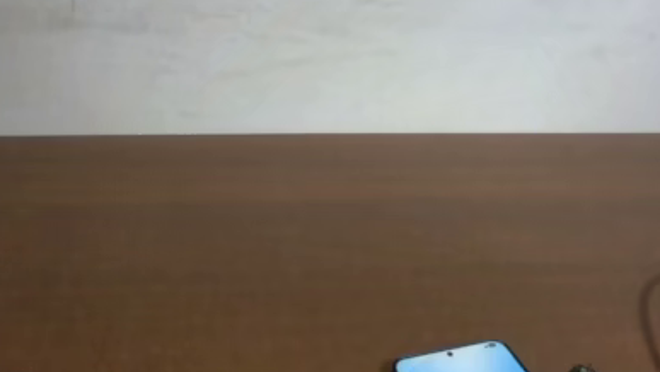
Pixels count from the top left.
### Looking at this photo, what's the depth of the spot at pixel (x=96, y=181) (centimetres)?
Estimated at 49.8 cm.

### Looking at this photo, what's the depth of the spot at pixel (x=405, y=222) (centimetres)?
Estimated at 47.2 cm.

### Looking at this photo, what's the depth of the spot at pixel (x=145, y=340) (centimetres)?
Estimated at 33.1 cm.

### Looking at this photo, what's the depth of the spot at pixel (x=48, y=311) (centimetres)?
Estimated at 34.7 cm.

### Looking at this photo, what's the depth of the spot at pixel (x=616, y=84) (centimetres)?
Estimated at 64.3 cm.

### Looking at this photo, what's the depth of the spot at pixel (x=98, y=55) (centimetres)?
Estimated at 54.9 cm.

